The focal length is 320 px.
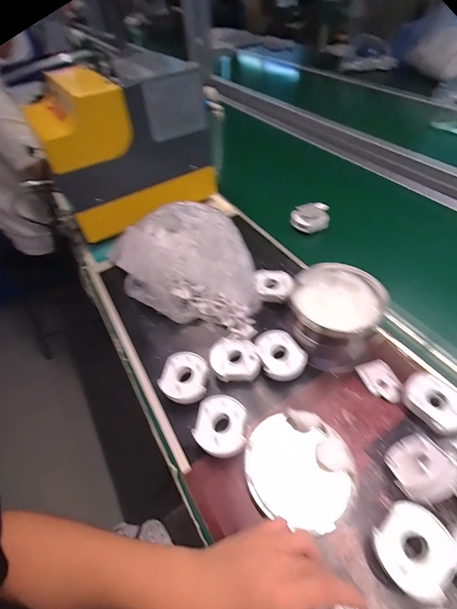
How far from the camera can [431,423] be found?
1.294 ft

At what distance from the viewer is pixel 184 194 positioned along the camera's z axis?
75.7cm

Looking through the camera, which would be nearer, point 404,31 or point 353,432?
point 353,432

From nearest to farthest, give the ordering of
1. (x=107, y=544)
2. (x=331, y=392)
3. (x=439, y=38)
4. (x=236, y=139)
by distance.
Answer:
(x=107, y=544) < (x=331, y=392) < (x=236, y=139) < (x=439, y=38)

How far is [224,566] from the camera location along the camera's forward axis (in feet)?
0.93

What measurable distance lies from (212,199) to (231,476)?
0.65m

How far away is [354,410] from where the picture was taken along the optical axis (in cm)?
43.6

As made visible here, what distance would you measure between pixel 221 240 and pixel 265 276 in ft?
0.34

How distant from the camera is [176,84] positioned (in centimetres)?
58.9

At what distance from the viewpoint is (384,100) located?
1823 millimetres

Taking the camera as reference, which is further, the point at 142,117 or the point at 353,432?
the point at 142,117

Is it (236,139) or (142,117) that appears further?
(236,139)

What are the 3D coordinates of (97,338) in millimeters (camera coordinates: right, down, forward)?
(-569, 147, 1377)

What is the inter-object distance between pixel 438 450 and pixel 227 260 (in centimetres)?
41.0

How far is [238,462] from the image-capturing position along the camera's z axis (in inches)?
15.63

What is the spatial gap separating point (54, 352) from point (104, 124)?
1.21m

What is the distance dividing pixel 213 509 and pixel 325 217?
23.09 inches

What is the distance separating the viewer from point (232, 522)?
36.2cm

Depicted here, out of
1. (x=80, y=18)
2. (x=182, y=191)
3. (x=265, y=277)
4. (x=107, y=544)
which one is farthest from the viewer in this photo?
(x=80, y=18)

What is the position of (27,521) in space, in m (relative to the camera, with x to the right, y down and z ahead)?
(-0.211, 0.229, 0.332)

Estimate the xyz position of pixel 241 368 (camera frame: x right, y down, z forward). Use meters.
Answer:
(0.020, 0.094, 0.464)

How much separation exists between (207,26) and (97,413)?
6.300 feet

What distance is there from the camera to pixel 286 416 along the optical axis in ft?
1.41
